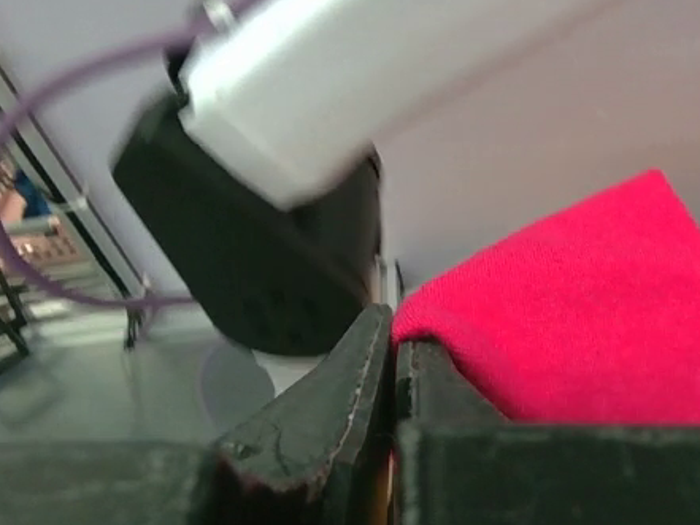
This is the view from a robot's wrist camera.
Query: Next, the distance between the spot at (291,37) and the spot at (221,191). In centimeters, please. Roughly is fine.
Result: Approximately 6 cm.
Query: How much distance separates the camera from the spot at (194,203) (centimeters)? Roughly is fine.
Result: The spot at (194,203) sits about 23 cm away.
Query: How far off is the spot at (584,189) from whoever took this picture (centimeters)? Roughly is fine.
Result: About 69 cm from the camera.
Query: For the log: distance between the spot at (400,181) and the spot at (48,246) (centimeters)? Roughly is fine.
Result: It's about 44 cm.
